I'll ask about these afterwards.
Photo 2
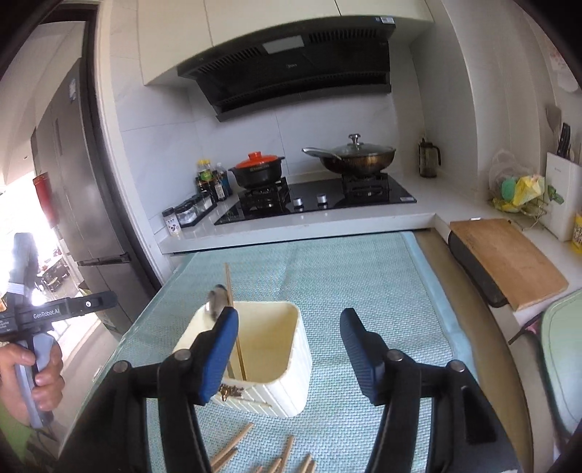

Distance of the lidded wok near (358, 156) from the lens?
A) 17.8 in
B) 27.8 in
B)

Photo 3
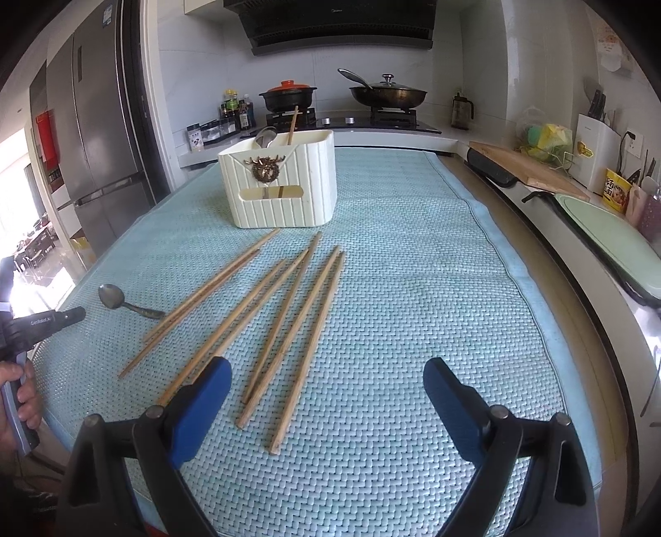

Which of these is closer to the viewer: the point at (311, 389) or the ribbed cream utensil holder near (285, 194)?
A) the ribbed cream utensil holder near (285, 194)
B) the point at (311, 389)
B)

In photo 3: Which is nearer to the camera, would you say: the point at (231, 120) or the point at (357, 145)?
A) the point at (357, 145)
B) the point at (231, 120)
A)

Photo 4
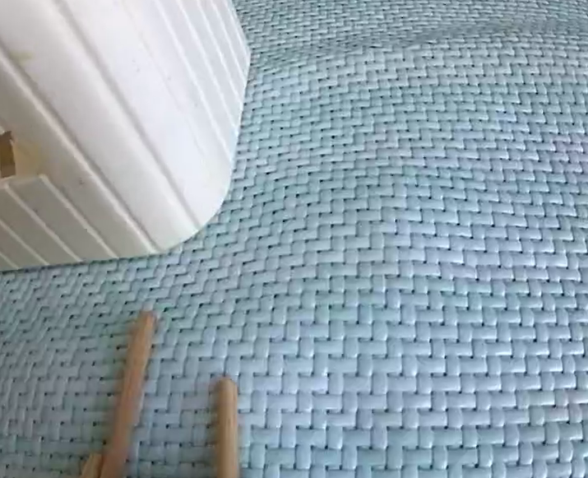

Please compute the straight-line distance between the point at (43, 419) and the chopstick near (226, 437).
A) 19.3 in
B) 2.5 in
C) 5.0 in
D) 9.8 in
B)

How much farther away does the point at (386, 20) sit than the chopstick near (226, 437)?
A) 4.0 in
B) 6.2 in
A)

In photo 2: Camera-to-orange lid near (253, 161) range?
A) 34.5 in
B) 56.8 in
A)

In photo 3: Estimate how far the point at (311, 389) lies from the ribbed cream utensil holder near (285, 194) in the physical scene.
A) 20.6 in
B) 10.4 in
B)

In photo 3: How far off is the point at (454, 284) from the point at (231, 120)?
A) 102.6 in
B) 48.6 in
B)

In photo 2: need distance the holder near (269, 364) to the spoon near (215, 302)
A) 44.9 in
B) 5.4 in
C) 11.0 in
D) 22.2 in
B)

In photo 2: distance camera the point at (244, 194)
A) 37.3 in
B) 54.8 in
A)

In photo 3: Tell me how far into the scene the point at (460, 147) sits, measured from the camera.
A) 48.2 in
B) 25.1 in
B)

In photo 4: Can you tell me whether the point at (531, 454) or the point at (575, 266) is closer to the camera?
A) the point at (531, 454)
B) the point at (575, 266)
A)

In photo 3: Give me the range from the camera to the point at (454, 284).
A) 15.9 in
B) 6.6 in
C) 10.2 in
C)

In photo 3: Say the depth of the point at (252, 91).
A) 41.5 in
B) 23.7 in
A)

